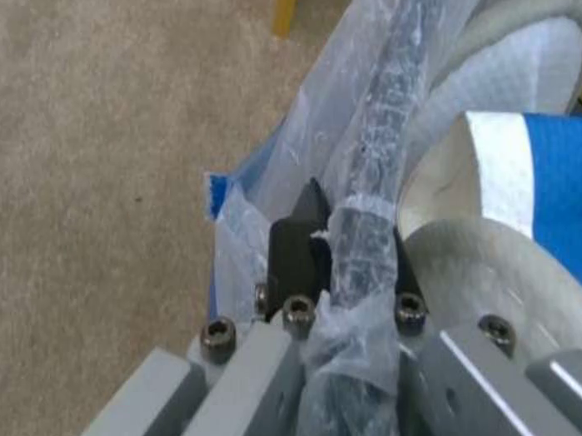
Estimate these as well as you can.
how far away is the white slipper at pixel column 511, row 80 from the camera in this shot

14.0 cm

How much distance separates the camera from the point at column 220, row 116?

49.3 cm

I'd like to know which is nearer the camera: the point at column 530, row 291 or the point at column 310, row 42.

The point at column 530, row 291

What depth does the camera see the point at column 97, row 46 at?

49.6 cm

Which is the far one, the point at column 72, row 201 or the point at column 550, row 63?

The point at column 72, row 201

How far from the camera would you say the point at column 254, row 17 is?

57.2 cm

